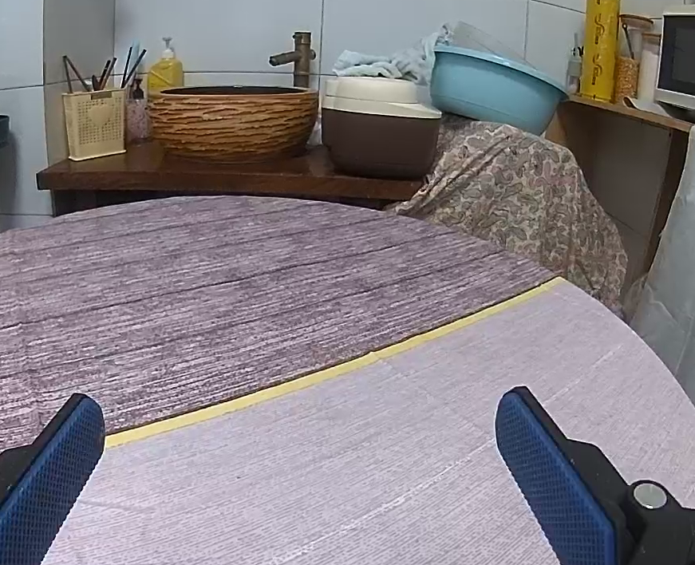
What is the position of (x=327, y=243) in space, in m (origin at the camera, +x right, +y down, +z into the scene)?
(-0.023, -0.045, 0.571)

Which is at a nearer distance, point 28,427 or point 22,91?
point 28,427

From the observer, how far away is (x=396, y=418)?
12.27 inches

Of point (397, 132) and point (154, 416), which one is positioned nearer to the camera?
point (154, 416)

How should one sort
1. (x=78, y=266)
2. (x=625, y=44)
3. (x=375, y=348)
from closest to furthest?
(x=375, y=348)
(x=78, y=266)
(x=625, y=44)

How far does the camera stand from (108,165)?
0.923m

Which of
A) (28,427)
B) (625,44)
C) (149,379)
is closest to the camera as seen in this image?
(28,427)

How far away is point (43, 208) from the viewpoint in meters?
0.932

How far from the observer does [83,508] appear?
0.690 feet

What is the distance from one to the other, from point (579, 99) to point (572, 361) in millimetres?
1027

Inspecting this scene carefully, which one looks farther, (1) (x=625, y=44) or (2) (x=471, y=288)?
(1) (x=625, y=44)

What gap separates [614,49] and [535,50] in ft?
0.851

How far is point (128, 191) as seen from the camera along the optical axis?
36.39 inches

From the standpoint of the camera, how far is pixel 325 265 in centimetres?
51.8

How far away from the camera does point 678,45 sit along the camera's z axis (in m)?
0.826

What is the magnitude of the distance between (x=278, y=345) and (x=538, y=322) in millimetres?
245

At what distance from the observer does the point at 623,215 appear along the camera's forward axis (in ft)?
3.992

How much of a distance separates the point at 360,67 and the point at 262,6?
488 millimetres

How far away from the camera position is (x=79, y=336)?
34.7 centimetres

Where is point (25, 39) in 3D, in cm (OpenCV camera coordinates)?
(-66.8, -50.9, 77.1)

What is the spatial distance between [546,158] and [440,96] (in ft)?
0.906

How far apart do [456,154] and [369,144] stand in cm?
18.0

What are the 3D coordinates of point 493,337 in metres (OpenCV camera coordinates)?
(0.128, 0.048, 0.415)
